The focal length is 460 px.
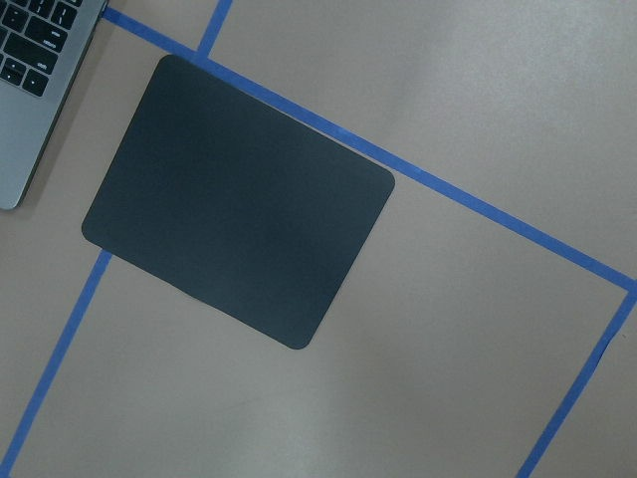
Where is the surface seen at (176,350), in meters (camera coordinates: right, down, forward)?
(-0.119, 0.095, 0.385)

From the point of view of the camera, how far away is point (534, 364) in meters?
0.377

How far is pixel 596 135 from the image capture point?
0.357 m

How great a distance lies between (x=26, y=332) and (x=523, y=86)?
45.2cm

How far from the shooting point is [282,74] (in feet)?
1.178

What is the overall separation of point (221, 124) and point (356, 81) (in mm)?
112

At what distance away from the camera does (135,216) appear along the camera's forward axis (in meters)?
0.374

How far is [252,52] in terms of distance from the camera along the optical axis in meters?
0.358

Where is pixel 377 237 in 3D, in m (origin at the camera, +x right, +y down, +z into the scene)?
(0.047, 0.000, 0.370)

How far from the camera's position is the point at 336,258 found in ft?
1.223

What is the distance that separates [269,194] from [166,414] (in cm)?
20.7

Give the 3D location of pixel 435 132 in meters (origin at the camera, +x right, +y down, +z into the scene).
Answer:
(0.091, -0.082, 0.360)

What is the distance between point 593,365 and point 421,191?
0.664 ft

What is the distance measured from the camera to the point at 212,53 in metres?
0.359

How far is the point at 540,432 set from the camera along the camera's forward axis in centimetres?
38.3

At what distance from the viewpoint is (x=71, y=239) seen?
14.89 inches

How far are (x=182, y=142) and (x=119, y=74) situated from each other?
0.073 m

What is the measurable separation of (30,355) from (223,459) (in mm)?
187
